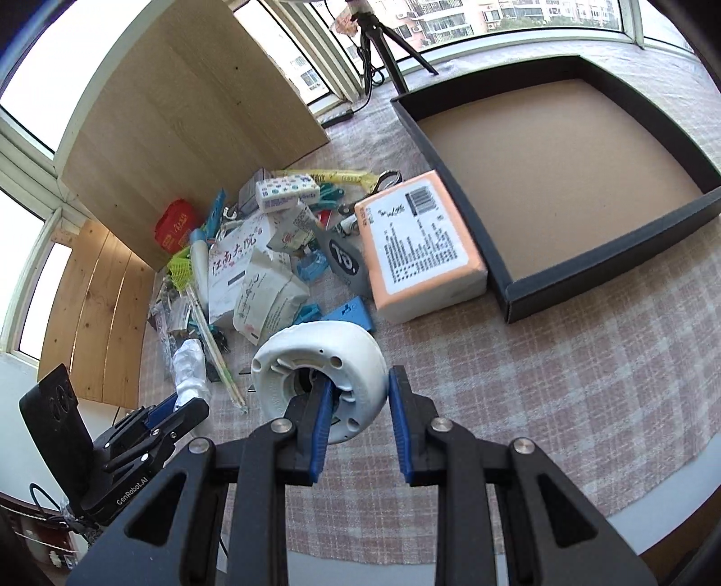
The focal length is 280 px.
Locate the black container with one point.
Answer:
(604, 275)

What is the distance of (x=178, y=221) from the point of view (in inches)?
17.01

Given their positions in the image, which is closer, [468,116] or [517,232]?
[517,232]

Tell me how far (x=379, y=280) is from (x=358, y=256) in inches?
1.10

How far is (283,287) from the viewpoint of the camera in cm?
26.3

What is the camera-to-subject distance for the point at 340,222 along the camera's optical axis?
0.972 feet

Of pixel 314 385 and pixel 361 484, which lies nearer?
pixel 314 385

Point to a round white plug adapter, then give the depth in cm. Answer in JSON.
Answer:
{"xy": [325, 361], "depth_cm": 10.5}

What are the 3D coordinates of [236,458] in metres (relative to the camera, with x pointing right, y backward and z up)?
(-0.037, -0.066, -0.046)

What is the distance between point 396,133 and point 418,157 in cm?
7.5

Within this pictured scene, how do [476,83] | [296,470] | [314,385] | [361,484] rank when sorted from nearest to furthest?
[296,470] → [314,385] → [361,484] → [476,83]

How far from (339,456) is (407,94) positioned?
428mm

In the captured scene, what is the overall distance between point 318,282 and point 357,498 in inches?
8.58

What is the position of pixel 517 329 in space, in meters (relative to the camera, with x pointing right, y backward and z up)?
(0.119, -0.188, -0.022)

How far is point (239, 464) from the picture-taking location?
0.063 meters

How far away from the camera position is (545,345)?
0.173 metres

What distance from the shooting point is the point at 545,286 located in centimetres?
14.6

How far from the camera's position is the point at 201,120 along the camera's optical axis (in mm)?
335

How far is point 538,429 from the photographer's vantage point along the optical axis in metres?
0.153

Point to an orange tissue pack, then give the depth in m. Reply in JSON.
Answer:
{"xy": [419, 253], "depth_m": 0.197}
